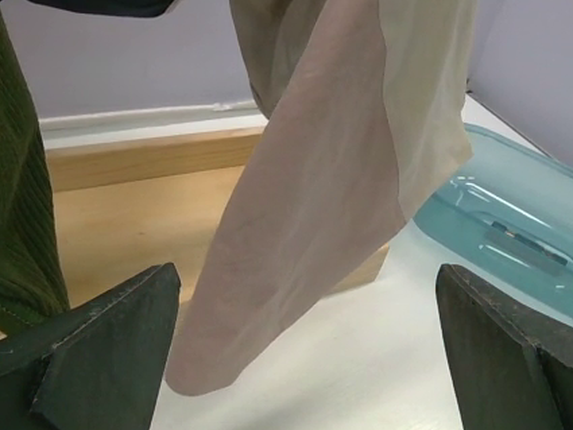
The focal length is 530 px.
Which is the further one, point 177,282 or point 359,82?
point 359,82

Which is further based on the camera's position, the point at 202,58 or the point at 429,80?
the point at 202,58

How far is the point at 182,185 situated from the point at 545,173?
1.608 feet

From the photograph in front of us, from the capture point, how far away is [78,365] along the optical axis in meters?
0.09

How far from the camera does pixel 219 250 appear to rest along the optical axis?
0.28 metres

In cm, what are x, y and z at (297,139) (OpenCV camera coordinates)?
(0.5, -3.5, 24.7)

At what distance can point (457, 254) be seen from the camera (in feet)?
2.03

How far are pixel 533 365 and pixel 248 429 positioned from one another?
39.0 cm

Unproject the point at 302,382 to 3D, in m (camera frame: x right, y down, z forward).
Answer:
(0.015, 0.150, 0.472)

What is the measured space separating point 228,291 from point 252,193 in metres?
0.06

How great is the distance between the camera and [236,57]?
2.544 feet

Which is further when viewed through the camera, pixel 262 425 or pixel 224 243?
pixel 262 425

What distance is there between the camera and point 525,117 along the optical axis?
989 millimetres

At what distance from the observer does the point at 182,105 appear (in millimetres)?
785

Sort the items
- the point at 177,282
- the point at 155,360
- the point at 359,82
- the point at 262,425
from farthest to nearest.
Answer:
1. the point at 262,425
2. the point at 359,82
3. the point at 177,282
4. the point at 155,360

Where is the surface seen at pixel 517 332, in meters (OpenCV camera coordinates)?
(0.040, 0.021, 0.089)

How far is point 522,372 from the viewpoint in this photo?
0.08m

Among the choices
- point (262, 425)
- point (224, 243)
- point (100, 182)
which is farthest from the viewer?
point (100, 182)

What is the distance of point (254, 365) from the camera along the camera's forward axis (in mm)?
475

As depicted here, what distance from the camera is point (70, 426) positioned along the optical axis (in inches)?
3.52

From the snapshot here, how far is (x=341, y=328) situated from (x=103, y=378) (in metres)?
0.44

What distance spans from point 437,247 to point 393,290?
0.11 meters

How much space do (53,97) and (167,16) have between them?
178mm
